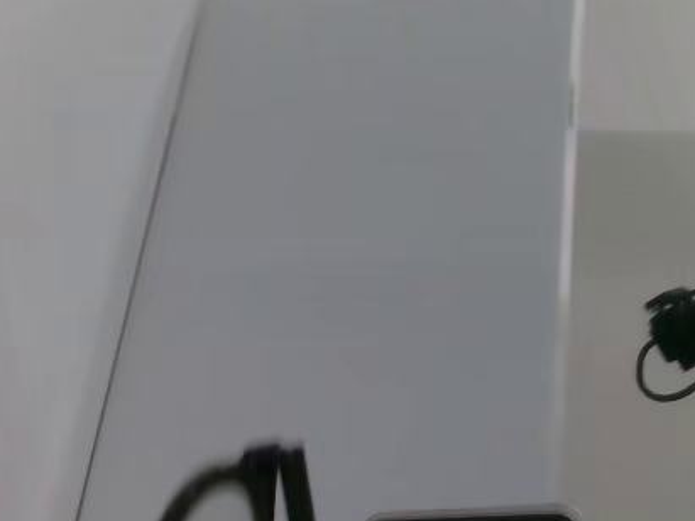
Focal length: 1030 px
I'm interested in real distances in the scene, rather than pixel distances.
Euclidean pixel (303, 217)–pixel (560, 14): 12 inches
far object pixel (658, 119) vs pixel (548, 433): pixel (658, 119)
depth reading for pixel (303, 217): 36 inches
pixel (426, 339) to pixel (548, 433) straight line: 5 inches
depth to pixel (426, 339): 33 inches
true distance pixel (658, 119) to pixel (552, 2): 39 inches
